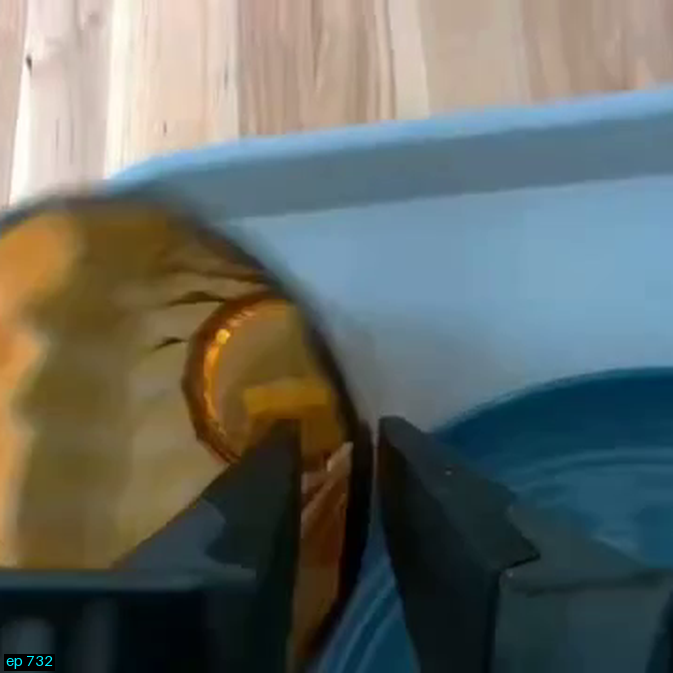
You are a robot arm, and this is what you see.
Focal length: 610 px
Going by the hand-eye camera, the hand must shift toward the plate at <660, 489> down.
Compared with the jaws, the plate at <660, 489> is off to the right.
